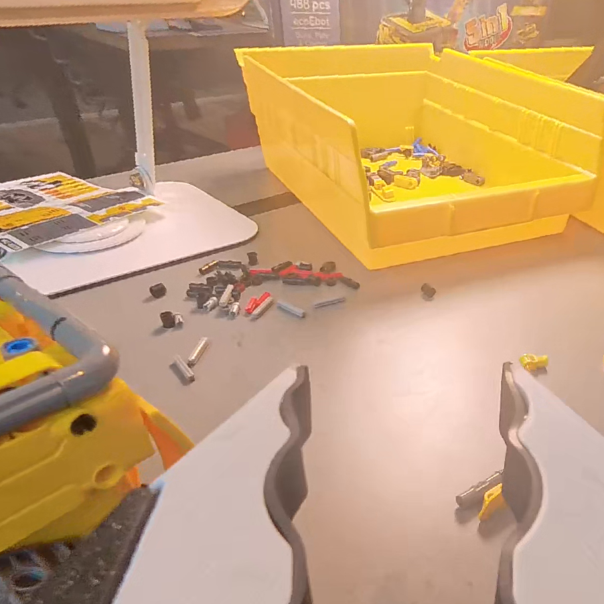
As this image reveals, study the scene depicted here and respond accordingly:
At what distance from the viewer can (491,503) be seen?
206mm

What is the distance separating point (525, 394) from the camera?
0.364ft

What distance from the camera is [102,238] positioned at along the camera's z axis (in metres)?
0.47

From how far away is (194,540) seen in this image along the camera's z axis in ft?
0.26

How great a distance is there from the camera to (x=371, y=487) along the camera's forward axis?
231mm

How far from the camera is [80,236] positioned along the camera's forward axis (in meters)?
0.47

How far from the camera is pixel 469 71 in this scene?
575 millimetres

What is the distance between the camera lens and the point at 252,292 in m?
0.40
